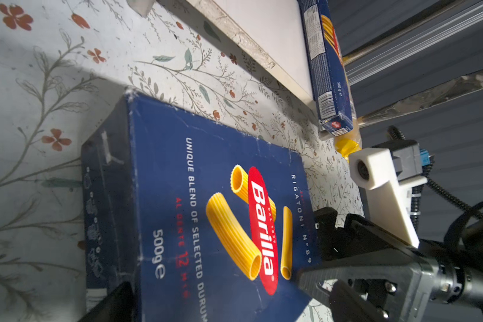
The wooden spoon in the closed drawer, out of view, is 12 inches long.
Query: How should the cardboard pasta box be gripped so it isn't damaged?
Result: Gently, without crushing it
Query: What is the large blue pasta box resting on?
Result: The large blue pasta box is on a surface with a floral pattern.
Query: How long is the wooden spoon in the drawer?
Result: 12 inches
Query: Sideways adjustment for the wide blue Barilla rigatoni box at (x=209, y=185)?
Result: 1.3 cm to the left, roughly.
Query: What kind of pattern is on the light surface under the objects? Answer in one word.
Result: Floral
Query: How far must the jaws travel forward to reach the level of the wide blue Barilla rigatoni box at (x=209, y=185)?
Result: Approx. 4.3 cm.
